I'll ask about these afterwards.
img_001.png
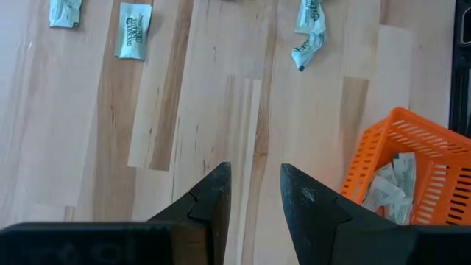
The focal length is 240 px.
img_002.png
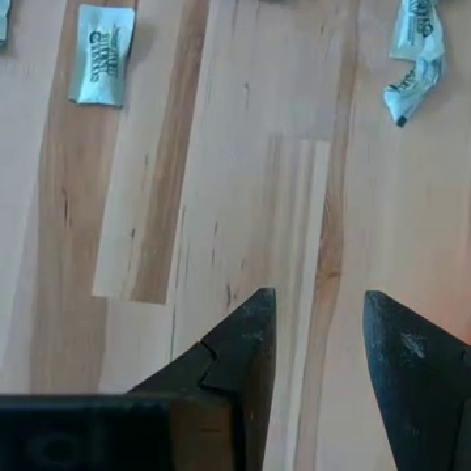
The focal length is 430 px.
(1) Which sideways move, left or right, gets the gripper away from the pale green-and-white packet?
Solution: Right.
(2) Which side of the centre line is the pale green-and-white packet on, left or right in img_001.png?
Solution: Left.
